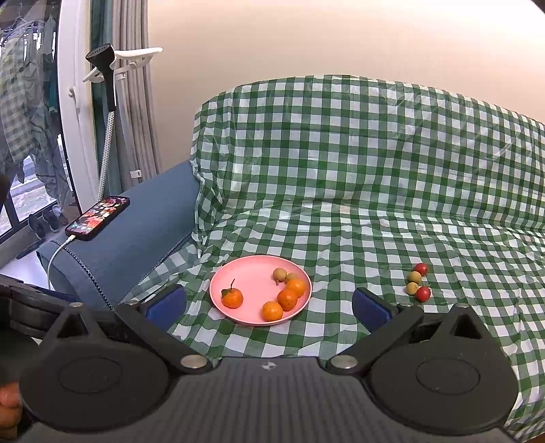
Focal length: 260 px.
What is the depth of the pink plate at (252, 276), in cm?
49.8
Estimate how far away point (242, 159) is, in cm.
80.3
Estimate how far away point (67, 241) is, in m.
0.36
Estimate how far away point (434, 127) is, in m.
0.65
